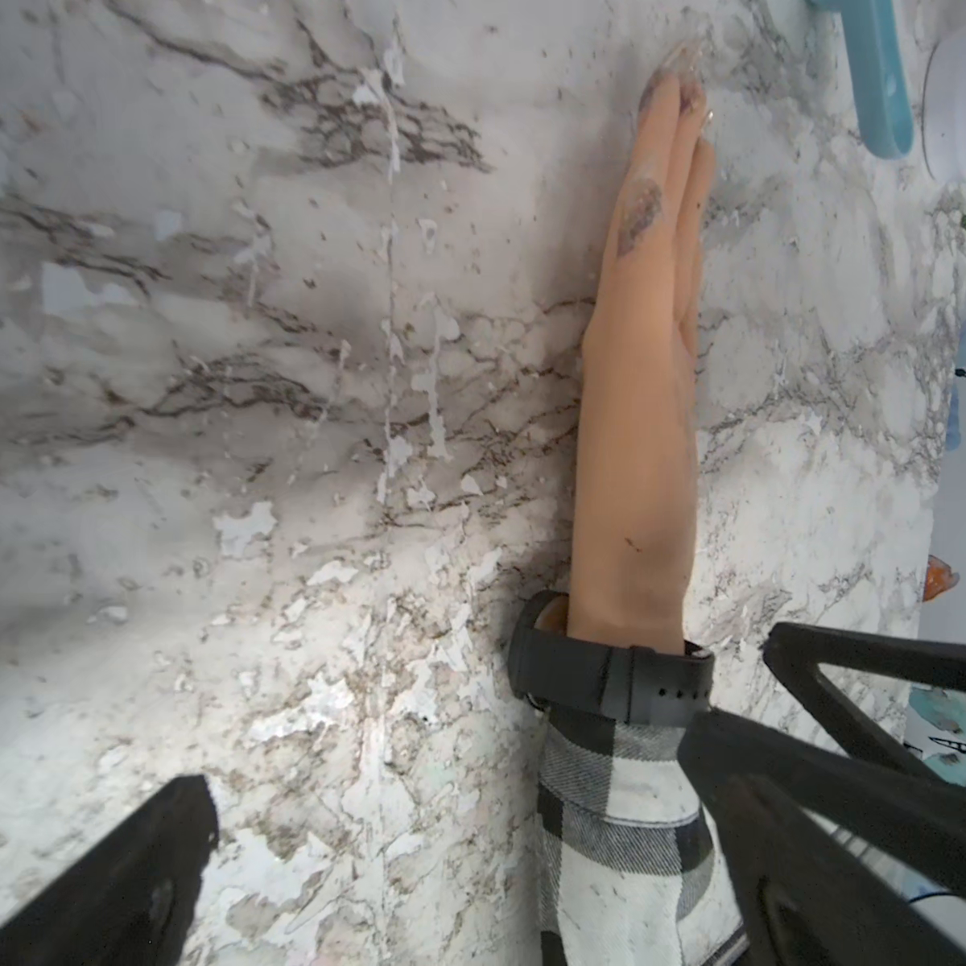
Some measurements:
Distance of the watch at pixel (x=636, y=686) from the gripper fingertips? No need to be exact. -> 9 cm
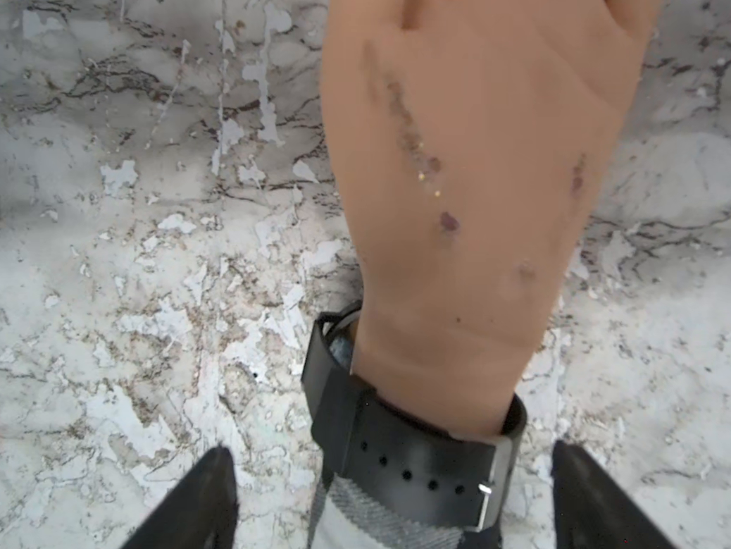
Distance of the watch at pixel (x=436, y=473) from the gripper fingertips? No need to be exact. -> 2 cm
